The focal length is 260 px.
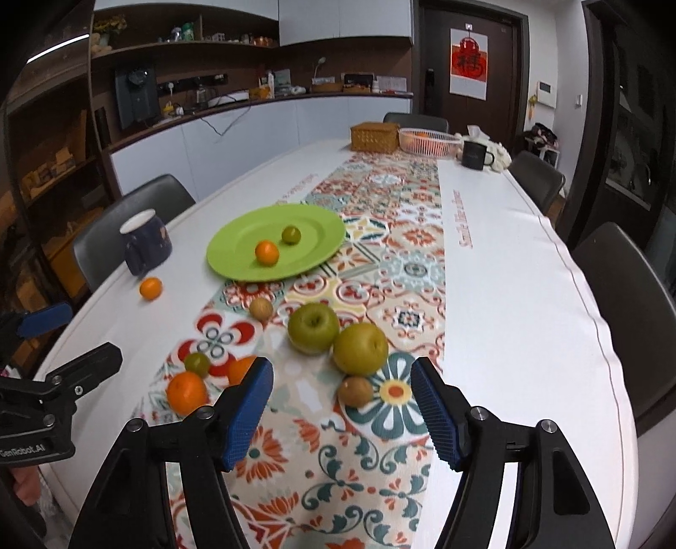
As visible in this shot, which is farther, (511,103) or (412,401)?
(511,103)

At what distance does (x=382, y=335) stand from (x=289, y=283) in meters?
0.161

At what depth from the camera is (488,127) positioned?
1698 mm

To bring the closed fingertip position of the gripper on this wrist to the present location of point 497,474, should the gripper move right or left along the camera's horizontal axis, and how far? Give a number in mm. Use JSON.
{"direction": "right", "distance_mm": 39}

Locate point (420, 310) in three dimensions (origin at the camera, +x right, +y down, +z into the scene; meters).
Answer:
(0.090, 0.023, 0.291)

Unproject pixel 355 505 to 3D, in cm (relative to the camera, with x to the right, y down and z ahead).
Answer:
(1.0, 16.1, 14.6)

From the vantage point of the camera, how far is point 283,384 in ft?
0.745

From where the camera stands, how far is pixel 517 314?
0.914ft

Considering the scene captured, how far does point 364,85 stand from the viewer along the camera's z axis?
5.100 feet

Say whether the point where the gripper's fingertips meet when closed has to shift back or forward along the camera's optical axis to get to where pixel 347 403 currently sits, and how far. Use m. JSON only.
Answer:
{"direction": "forward", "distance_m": 0.072}

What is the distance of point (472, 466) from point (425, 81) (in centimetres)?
249.0

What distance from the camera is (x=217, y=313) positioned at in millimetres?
296

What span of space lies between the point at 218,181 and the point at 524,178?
4.593 ft

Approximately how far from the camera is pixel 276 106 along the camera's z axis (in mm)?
1432

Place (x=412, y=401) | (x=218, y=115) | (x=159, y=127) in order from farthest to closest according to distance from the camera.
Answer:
1. (x=218, y=115)
2. (x=159, y=127)
3. (x=412, y=401)

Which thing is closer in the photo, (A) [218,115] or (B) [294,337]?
(B) [294,337]

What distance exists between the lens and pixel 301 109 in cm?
168.4

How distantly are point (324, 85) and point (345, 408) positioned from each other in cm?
221.6

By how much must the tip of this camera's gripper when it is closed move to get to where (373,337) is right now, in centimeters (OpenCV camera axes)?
(2.5, 0.2, 8.2)

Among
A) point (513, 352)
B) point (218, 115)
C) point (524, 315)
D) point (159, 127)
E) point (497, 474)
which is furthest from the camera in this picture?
point (218, 115)

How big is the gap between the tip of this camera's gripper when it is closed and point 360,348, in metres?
0.078

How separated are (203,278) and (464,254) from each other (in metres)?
0.397

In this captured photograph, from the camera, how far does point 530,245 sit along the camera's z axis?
400 millimetres

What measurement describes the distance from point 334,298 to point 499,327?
0.202m

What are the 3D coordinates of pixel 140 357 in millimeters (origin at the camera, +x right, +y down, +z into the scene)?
(-247, 82, 241)

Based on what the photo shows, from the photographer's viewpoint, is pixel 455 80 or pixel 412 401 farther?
pixel 455 80

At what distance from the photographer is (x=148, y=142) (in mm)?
718
